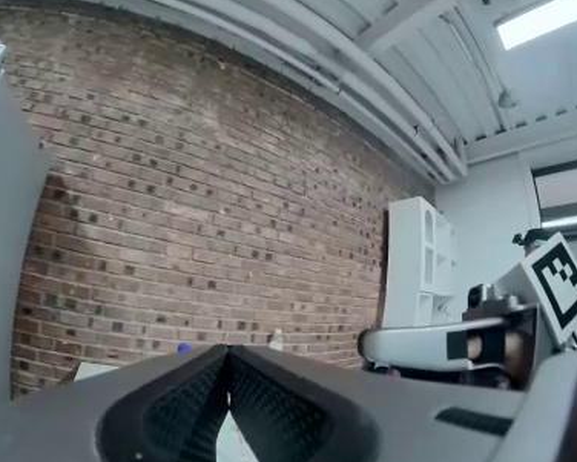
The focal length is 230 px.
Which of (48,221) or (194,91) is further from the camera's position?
(194,91)

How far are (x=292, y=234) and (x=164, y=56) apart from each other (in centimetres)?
116.5

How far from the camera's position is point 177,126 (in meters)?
0.924

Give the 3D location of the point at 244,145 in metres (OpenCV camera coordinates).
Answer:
(-0.209, -0.444, 1.141)

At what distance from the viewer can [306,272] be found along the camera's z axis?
1.300 meters

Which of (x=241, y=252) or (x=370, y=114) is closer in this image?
(x=241, y=252)

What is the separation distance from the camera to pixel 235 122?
1125 mm

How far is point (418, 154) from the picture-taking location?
7.093 feet

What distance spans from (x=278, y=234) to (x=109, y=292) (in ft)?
2.735

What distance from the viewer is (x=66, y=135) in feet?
2.011

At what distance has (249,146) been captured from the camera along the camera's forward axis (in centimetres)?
115.8

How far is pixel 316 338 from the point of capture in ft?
4.305

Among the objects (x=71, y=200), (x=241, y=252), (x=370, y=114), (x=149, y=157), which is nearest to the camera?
(x=71, y=200)

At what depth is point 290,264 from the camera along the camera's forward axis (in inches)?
48.71

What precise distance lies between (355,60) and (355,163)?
0.698 m

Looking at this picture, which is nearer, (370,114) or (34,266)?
(34,266)

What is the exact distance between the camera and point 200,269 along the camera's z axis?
0.926m

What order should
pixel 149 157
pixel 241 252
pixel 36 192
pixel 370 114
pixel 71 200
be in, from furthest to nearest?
pixel 370 114, pixel 241 252, pixel 149 157, pixel 71 200, pixel 36 192

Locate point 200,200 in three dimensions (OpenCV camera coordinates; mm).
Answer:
(-380, -138, 960)

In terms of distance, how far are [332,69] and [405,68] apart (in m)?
0.774

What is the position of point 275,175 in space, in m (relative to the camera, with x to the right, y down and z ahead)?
(-0.063, -0.296, 1.239)

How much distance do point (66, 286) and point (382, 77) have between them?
1998mm

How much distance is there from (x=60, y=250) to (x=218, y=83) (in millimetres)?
1121
